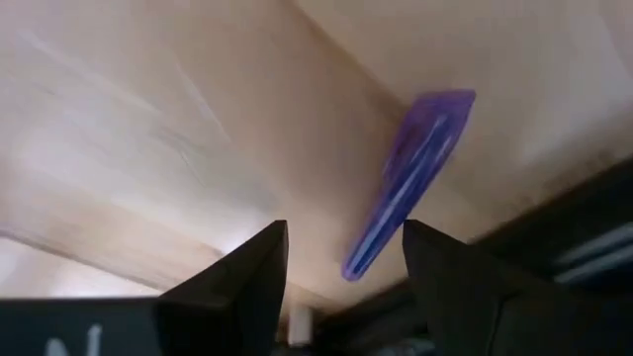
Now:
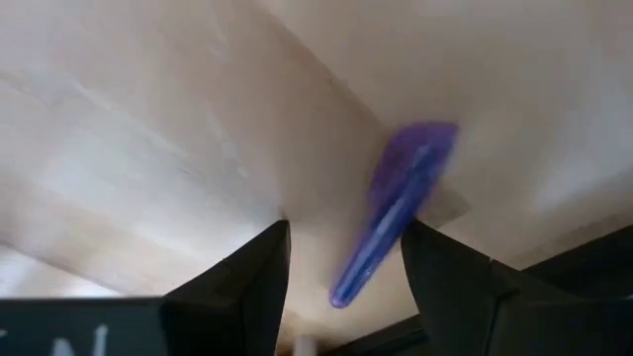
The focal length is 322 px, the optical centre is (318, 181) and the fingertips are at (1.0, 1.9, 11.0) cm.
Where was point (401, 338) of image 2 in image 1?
[392, 301]
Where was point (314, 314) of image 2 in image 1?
[317, 287]
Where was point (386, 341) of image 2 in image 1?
[377, 306]
